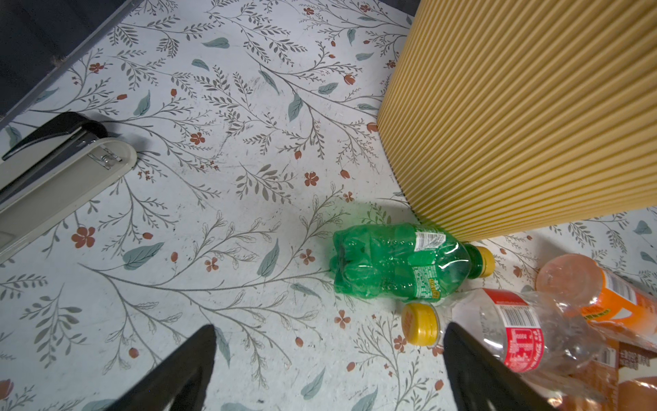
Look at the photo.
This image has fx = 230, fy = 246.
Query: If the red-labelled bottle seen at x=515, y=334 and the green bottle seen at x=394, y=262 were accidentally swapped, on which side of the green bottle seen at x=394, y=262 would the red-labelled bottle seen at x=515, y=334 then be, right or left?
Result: left
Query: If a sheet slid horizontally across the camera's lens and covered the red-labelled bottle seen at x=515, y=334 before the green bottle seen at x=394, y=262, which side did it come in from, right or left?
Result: right
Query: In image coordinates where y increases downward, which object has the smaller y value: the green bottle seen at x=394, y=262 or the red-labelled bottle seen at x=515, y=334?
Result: the green bottle
